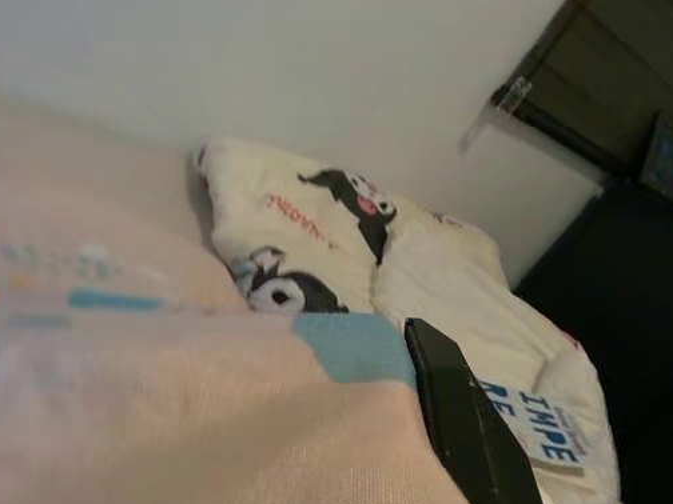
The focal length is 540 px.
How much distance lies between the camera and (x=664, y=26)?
116.0 cm

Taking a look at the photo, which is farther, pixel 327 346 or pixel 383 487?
pixel 327 346

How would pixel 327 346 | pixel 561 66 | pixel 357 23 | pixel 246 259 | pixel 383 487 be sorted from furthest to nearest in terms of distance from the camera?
1. pixel 561 66
2. pixel 357 23
3. pixel 246 259
4. pixel 327 346
5. pixel 383 487

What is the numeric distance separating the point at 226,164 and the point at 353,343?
786mm

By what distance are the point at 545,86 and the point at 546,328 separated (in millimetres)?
545

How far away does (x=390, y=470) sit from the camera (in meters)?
0.062

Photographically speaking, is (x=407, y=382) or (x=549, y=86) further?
(x=549, y=86)

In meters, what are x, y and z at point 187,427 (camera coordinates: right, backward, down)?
(-0.019, -0.070, 0.023)

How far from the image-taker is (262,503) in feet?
0.199

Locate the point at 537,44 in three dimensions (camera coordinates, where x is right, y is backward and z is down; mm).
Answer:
(404, -1085, -417)

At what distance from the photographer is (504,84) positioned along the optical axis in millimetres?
1111

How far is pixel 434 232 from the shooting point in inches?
39.59

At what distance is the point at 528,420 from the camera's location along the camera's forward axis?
0.710 metres

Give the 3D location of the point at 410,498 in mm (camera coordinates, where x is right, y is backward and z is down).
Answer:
(8, -60, 28)

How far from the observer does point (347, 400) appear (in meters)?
0.072

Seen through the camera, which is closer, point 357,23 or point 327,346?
point 327,346

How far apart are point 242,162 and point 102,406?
2.634 ft

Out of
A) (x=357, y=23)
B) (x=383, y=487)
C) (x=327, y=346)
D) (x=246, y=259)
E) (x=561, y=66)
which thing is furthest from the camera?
(x=561, y=66)

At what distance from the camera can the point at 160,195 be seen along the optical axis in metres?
0.828

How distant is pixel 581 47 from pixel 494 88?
0.204 metres

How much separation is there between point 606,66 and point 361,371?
4.315 feet

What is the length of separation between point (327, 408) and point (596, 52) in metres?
1.285

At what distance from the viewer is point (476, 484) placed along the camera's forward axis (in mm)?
64
